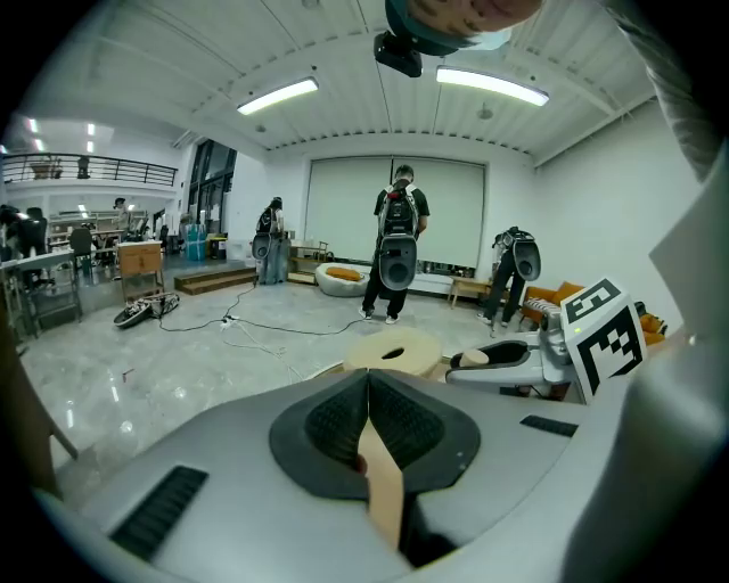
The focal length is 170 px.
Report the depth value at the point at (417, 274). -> 126.2 in.
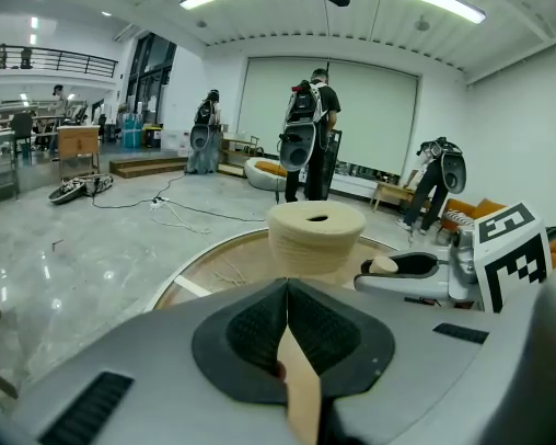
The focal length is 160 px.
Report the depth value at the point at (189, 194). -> 74.2 in.
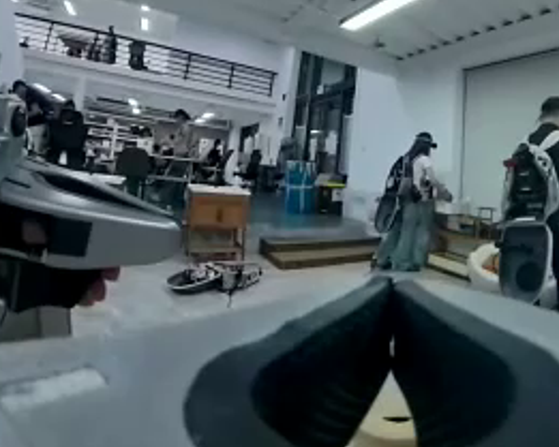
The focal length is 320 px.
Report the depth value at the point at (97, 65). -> 307.2 in.
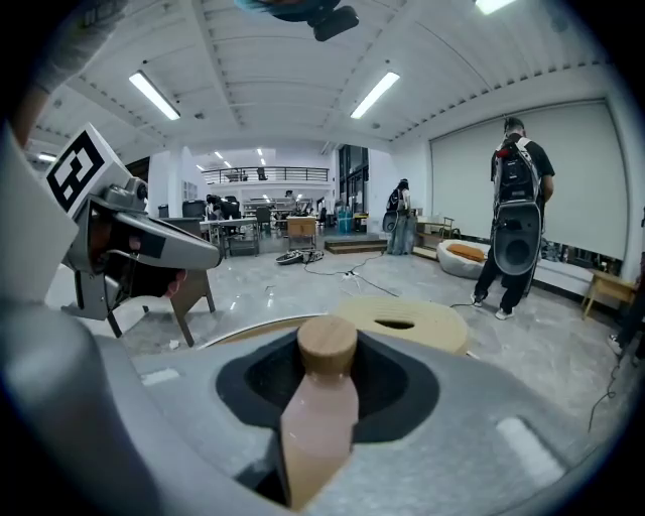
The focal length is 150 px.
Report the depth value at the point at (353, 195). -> 275.0 in.
